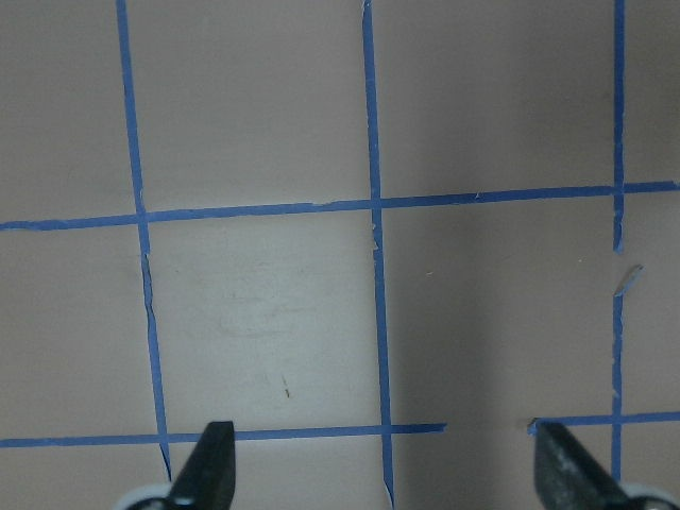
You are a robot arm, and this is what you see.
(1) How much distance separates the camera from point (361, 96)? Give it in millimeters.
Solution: 481 millimeters
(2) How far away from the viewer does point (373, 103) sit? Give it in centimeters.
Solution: 48.2 centimeters
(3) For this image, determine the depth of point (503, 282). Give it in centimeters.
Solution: 50.0 centimeters
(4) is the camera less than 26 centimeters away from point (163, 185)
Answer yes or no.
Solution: No
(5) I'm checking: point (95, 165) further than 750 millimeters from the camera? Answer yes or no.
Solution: No
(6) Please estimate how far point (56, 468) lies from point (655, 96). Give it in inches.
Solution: 28.7 inches
